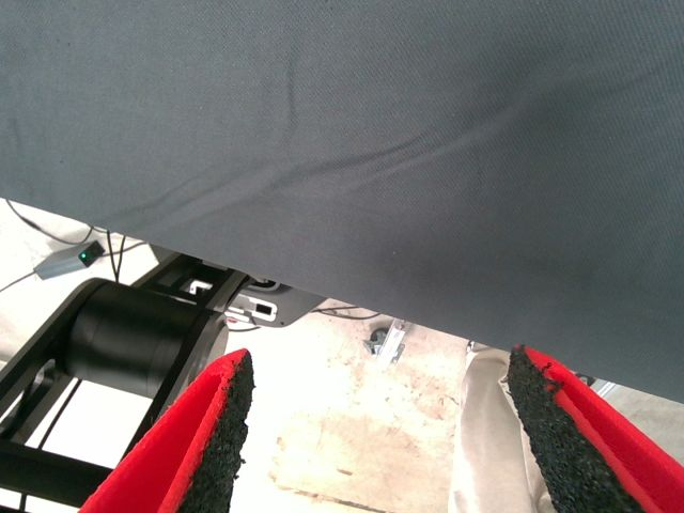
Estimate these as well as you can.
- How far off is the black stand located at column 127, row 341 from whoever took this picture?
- 18.3 in
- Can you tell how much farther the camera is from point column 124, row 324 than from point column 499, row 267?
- 11.0 in
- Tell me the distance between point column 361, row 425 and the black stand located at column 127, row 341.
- 66.5 in
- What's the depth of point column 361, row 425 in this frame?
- 77.6 in
